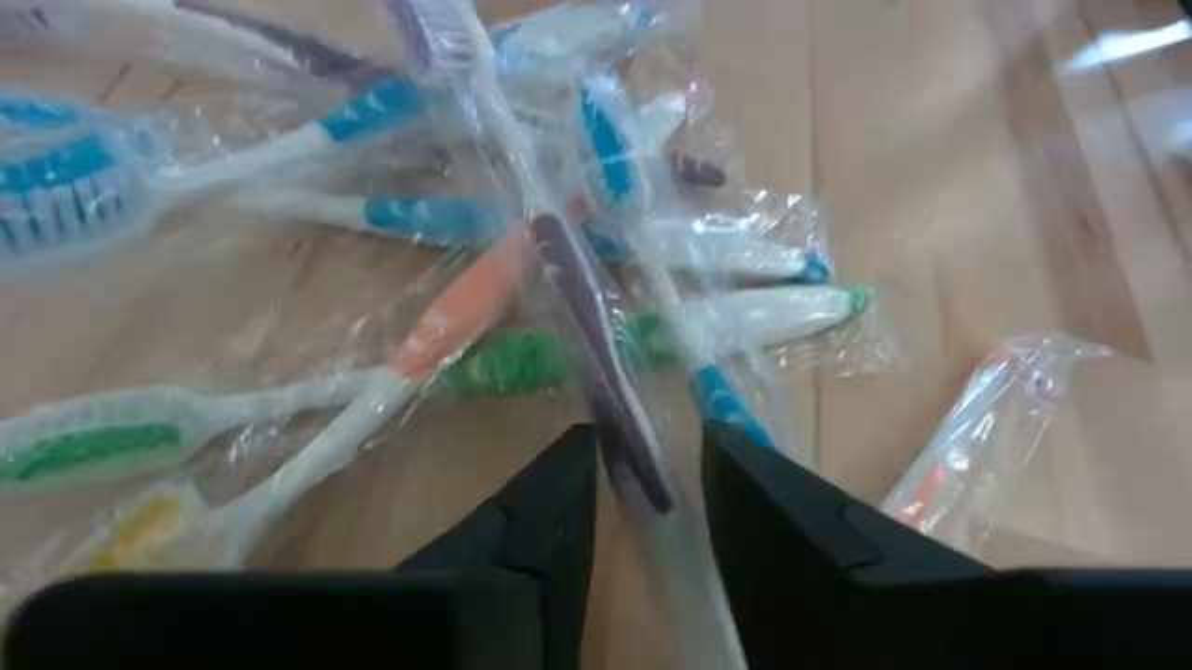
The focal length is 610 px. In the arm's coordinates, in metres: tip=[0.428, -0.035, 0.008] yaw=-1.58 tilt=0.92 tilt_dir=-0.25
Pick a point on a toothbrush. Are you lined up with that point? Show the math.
Toothbrush: pixel (121, 434)
Going straight down, the gripper lands at: (636, 464)
Error right in the image ≈ -0.083 m
Error up in the image ≈ -0.006 m, ignoring height (the point only appears above the landing spot because of the viewpoint)
Image right, in the arm's axes = (cos(yaw), sin(yaw)) = (cos(-1.58), sin(-1.58)) = (-0.009, -1.000)
Image up, in the arm's axes = (-sin(yaw), cos(yaw)) = (1.000, -0.009)
Move = error right × image right + error up × image up = -0.083 × (-0.009, -1.000) + (-0.006) × (1.000, -0.009) = (-0.005, 0.083) m
Target = tip + move = (0.428, -0.035) + (-0.005, 0.083) = (0.423, 0.048) m
Distance to move = √((-0.005)² + 0.083²) = 0.083 m
Lined up (within 0.02 m)? 0.083 ≥ 0.02, so no
